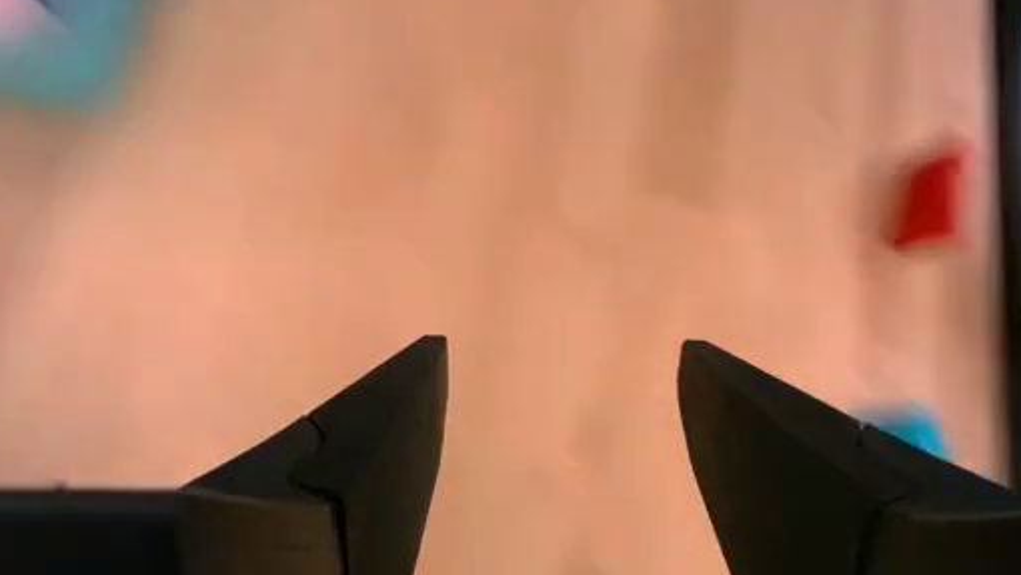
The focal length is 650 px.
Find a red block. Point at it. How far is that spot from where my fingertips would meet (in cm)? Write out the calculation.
Where the fingertips would meet: pixel (560, 366), depth ≈ 11.0 cm
Red block: pixel (927, 215), depth ≈ 35.4 cm
Ahead = object depth - fingertip depth = 35.4 - 11.0 = 24.4 cm
Right of the fingertips ≈ 22.5 cm
Down from the fingertips ≈ -4.0 cm
Total distance = √(ahead² + right² + down²) = √(24.4² + 22.5² + (-4.0)²) = 33.4 cm
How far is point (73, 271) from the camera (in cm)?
25.4
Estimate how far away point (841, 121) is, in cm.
37.9
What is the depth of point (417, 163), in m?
0.30
